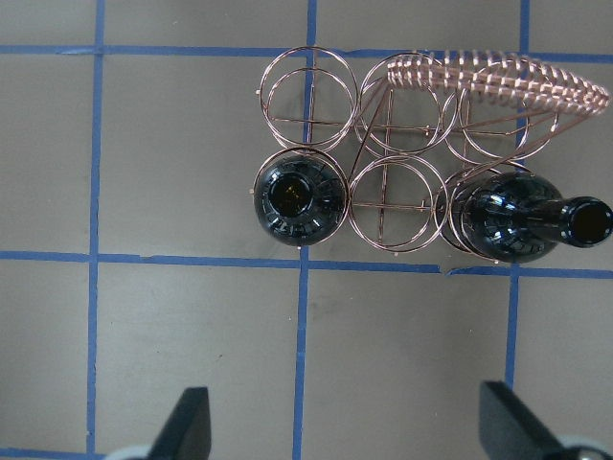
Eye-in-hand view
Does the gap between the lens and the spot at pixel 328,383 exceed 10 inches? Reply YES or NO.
YES
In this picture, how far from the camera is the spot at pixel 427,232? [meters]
Somewhere near 0.499 meters.
